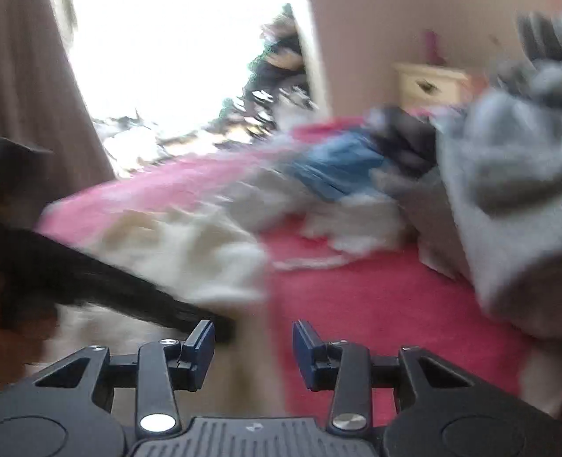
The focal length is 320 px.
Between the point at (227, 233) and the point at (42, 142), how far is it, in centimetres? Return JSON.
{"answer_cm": 159.6}
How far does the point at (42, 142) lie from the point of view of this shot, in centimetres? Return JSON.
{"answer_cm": 134.1}
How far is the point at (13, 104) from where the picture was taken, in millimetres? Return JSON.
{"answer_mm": 1158}
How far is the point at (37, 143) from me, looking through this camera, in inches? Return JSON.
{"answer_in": 52.5}
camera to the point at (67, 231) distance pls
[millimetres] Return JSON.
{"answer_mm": 552}
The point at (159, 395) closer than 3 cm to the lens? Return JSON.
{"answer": false}
